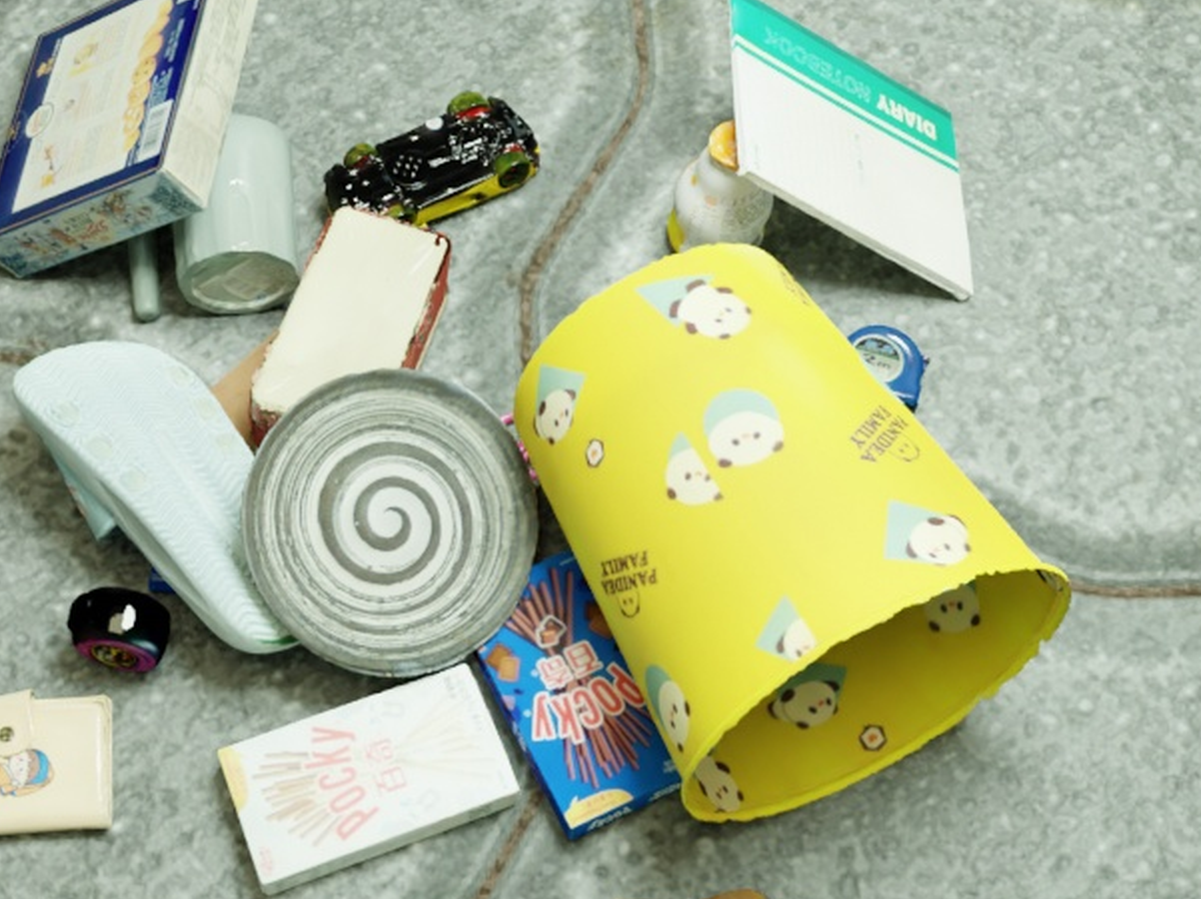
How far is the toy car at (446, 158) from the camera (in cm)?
122.7
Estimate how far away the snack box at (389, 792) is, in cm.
105.6
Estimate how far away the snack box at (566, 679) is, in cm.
107.5
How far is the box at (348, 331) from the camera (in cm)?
113.8
